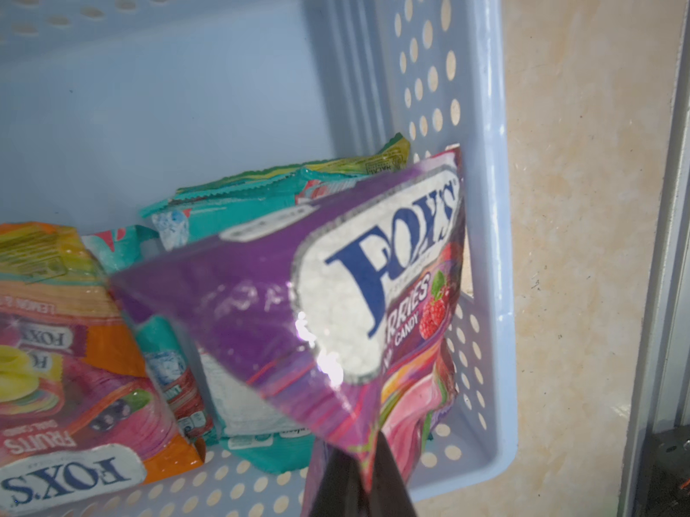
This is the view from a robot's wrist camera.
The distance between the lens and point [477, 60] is 0.096 m.
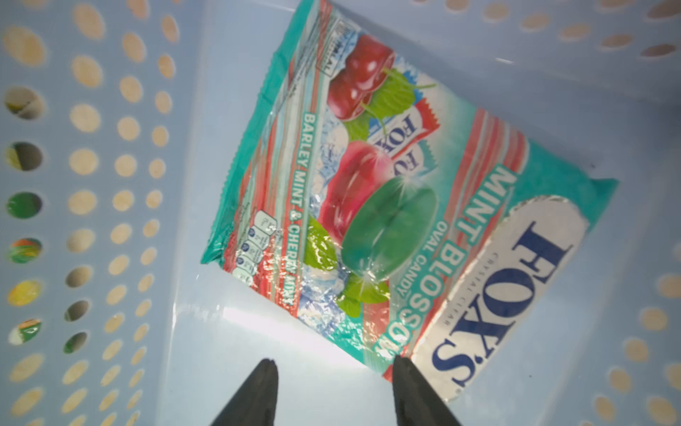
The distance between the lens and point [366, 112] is 0.104 m.
